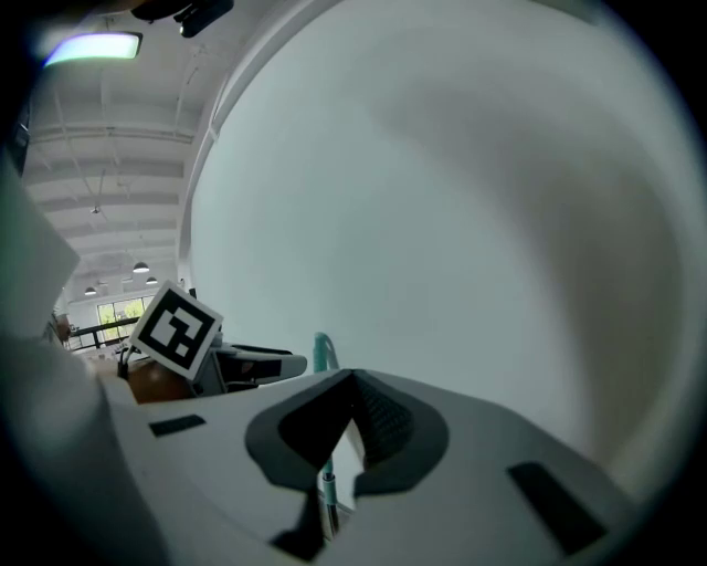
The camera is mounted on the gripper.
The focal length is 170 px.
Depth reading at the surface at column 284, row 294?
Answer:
32.7 cm
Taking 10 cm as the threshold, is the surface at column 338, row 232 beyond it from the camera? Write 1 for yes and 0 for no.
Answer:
1
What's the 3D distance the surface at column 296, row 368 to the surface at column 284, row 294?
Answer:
17.0 cm
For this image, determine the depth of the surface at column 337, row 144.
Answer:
21.7 cm
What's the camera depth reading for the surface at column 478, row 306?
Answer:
15.0 cm
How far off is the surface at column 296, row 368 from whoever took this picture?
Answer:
19.8 cm
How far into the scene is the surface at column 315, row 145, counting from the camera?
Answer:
24.0 cm
